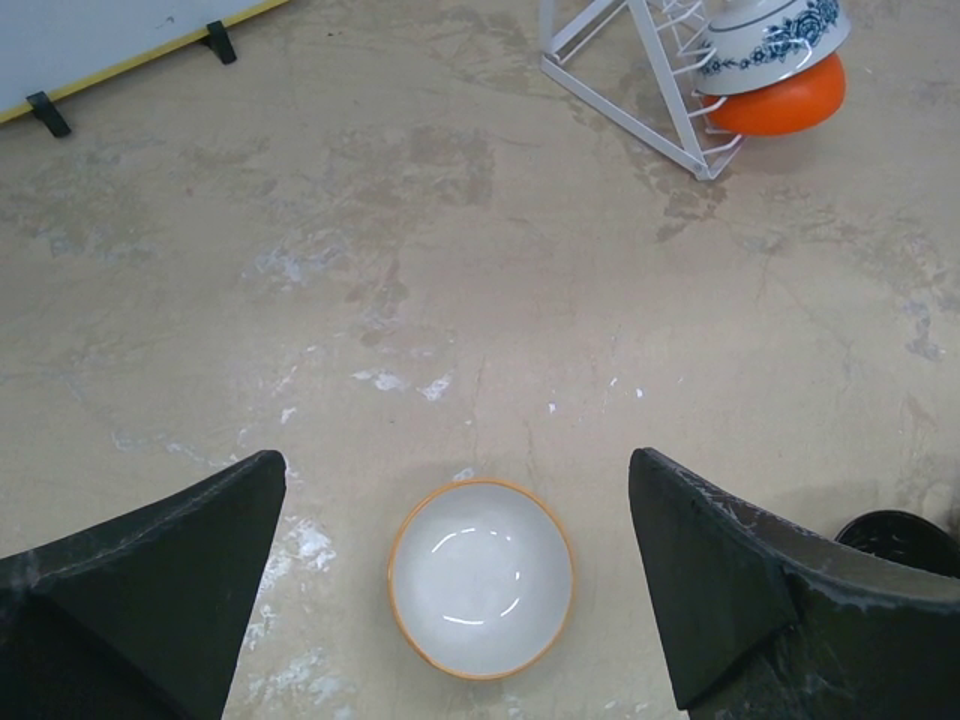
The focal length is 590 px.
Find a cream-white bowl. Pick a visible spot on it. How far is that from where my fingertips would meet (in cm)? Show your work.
Where the fingertips would meet: at (455, 463), depth ~ 14.8 cm
Cream-white bowl: at (482, 561), depth ~ 38.2 cm
Forward = object depth - fingertip depth = 38.2 - 14.8 = 23.4 cm
Right of the fingertips ~ 0.5 cm
Down from the fingertips ~ 10.4 cm
Distance = sqrt(forward**2 + right**2 + down**2) = sqrt(23.4**2 + 0.5**2 + 10.4**2) = 25.6 cm
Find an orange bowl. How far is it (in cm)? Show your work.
Location: (798, 104)
Edges: (773, 86), (792, 132)
Size in the image = sqrt((792 - 773)**2 + (132 - 86)**2) = 50 px
Physical size ~ 4.0 cm
Depth = focal length * physical size / size in the image = 590 * 4.0 / 50 = 47.2 cm
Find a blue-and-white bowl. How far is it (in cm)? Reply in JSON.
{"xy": [768, 41], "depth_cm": 43.4}
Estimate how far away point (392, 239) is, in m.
0.468
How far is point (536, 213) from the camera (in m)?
0.494
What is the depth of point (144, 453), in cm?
39.0
